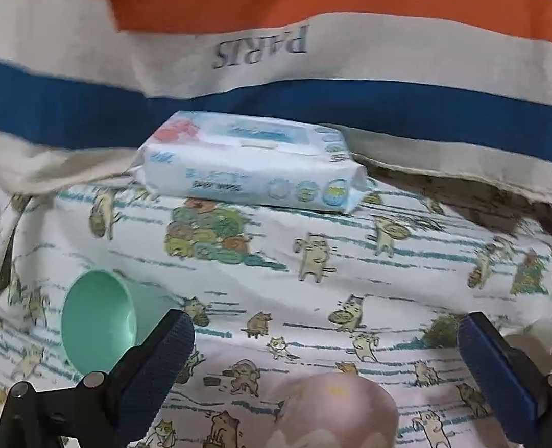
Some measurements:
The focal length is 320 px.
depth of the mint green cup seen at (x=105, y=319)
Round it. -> 24 centimetres
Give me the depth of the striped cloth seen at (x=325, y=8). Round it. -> 27 centimetres
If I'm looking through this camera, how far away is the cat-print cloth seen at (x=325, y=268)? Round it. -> 29 centimetres
